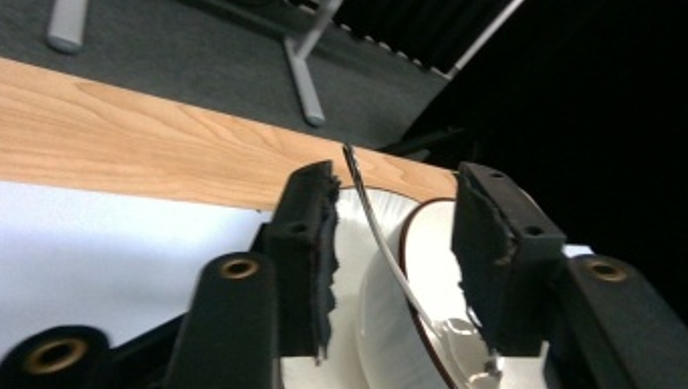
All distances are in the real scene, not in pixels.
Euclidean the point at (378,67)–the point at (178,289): 219.4cm
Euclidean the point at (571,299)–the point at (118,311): 15.3cm
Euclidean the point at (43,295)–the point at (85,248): 2.3cm
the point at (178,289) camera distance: 18.0cm
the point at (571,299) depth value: 6.7cm
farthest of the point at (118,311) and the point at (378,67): the point at (378,67)
